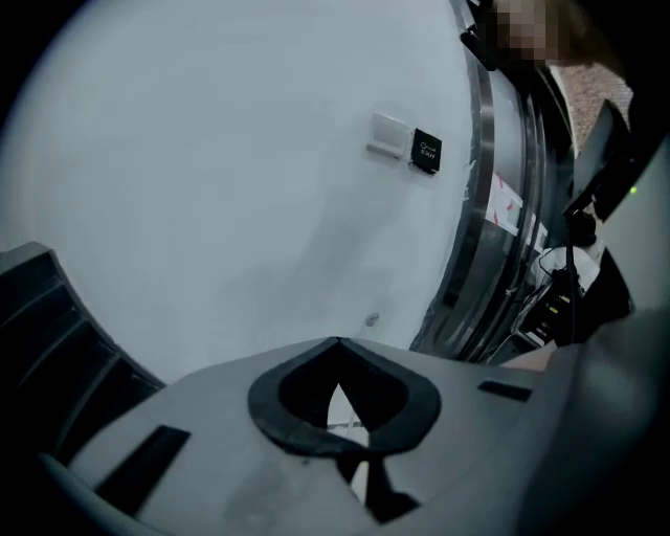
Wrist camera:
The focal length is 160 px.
Could you estimate how far the switch plate at (392, 135) is from the camera? I need it in centimeters. Number only. 27.2
Where along the depth axis is the point at (416, 144), counting from the camera? I need it in centimeters. Number only. 28.2
Okay, the point at (364, 135) versus the point at (474, 208): which one's closer to the camera? point at (364, 135)
If I'm looking through this camera, how far away is the point at (423, 249)? I need it in centimeters. Number only. 38.7
Depth estimate for the point at (318, 305), please. I need it in centimeters. Number only. 39.3
The point at (446, 158) is how far from the camera? I need it in centimeters. Number only. 30.8
